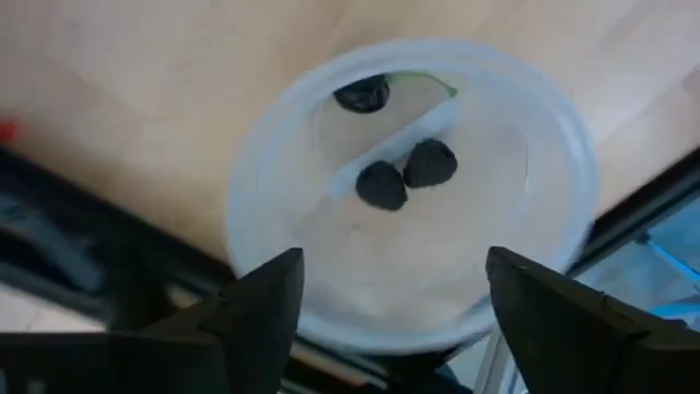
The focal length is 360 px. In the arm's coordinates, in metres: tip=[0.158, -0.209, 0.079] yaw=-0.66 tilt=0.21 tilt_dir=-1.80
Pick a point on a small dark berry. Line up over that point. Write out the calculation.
Small dark berry: pixel (363, 96)
Going straight down, the gripper lands at: (358, 151)
Offset right in the image ≈ 0.001 m
Offset up in the image ≈ 0.031 m
Image right, in the arm's axes = (cos(yaw), sin(yaw)) = (cos(-0.66), sin(-0.66)) = (0.790, -0.613)
Image up, in the arm's axes = (-sin(yaw), cos(yaw)) = (0.613, 0.790)
Move = offset right * image right + offset up * image up = 0.001 * (0.790, -0.613) + 0.031 * (0.613, 0.790) = (0.020, 0.024) m
New position = tip + move = (0.158, -0.209) + (0.020, 0.024) = (0.178, -0.185) m
Length of the move = sqrt(0.020^2 + 0.024^2) = 0.031 m
Lined up already (within 0.02 m)? 0.031 >= 0.02, so no
